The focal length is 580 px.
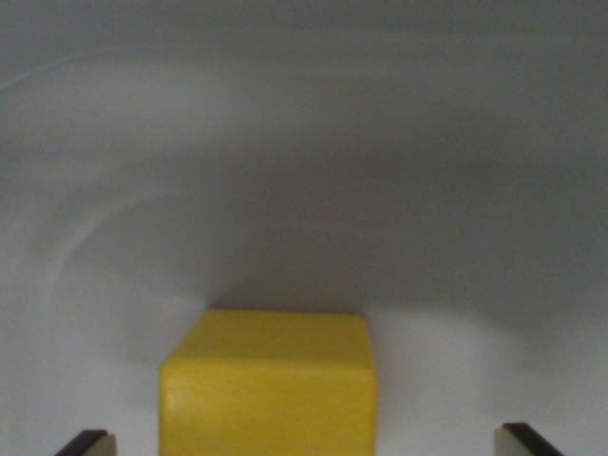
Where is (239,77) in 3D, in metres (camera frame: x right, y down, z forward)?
(-0.018, -0.042, 0.155)

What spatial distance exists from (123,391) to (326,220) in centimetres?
7.5

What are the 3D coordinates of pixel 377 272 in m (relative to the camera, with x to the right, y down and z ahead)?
(0.019, 0.010, 0.158)

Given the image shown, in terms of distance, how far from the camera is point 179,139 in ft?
0.52

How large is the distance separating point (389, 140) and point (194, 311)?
7.1 centimetres

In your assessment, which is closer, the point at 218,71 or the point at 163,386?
the point at 163,386

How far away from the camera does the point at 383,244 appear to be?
15.8 centimetres

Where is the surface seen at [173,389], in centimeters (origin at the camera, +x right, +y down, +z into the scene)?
(-2.8, 3.2, 12.2)

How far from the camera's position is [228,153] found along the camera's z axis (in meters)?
0.16

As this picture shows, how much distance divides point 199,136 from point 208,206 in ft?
0.06

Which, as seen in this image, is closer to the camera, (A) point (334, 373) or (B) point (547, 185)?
(A) point (334, 373)

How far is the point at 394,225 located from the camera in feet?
0.52

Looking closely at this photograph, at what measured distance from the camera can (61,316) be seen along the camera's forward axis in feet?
0.54

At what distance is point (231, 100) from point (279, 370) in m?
0.07

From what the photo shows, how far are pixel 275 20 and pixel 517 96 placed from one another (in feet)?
0.22

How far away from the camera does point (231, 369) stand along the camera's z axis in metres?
0.12

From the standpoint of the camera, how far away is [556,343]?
0.16 metres

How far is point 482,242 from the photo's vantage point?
156 millimetres

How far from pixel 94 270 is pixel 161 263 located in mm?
19

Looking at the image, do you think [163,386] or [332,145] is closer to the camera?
[163,386]

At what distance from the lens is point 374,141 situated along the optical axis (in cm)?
15.5
